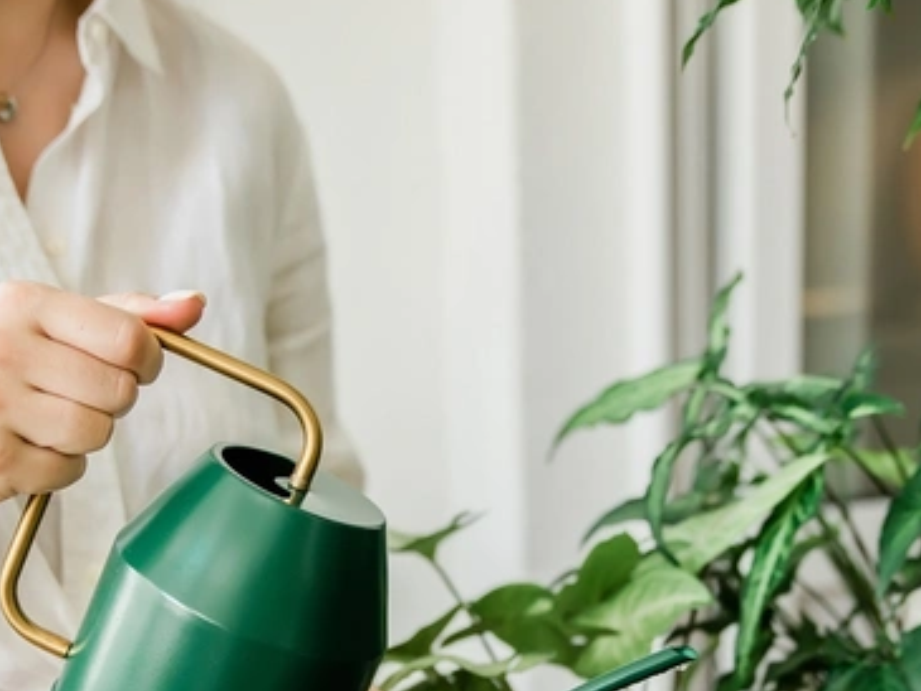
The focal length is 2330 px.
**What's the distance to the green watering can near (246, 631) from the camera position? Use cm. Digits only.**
93.0

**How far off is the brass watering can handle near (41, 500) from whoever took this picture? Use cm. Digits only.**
99.7

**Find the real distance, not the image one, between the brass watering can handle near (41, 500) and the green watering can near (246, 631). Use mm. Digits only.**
126

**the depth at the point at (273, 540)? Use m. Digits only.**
0.925

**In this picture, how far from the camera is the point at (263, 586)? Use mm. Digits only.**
926

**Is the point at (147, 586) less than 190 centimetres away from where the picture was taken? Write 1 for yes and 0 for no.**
1

